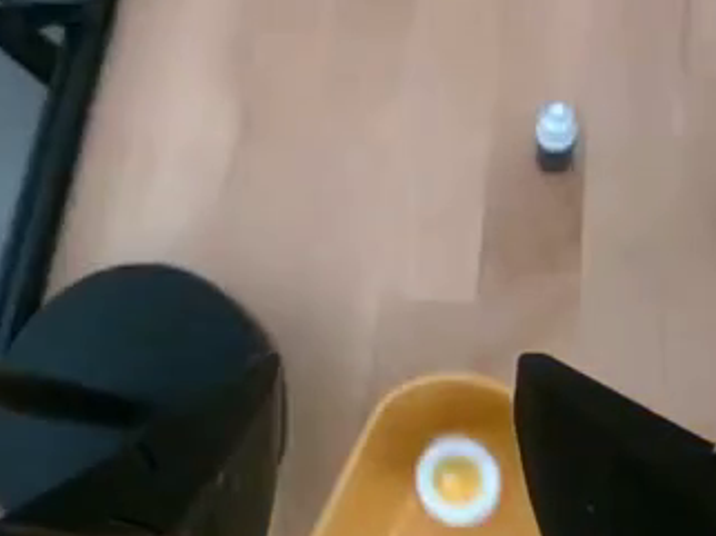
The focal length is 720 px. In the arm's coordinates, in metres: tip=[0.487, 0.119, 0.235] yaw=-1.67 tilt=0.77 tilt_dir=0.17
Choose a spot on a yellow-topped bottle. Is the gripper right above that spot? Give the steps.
Yellow-topped bottle: at (456, 481)
Going straight down, the gripper lands at: (477, 470)
Gap right in the image ≈ -0.007 m
Gap up in the image ≈ -0.004 m
Image right, in the arm's axes = (cos(yaw), sin(yaw)) = (cos(-1.67), sin(-1.67)) = (-0.099, -0.995)
Image up, in the arm's axes = (-sin(yaw), cos(yaw)) = (0.995, -0.099)
Move = gap right × image right + gap up × image up = -0.007 × (-0.099, -0.995) + (-0.004) × (0.995, -0.099) = (-0.003, 0.007) m
Target = tip + move = (0.487, 0.119) + (-0.003, 0.007) = (0.484, 0.126) m
Distance to move = √((-0.003)² + 0.007²) = 0.008 m
Lined up (within 0.02 m)? 0.008 < 0.02, so yes
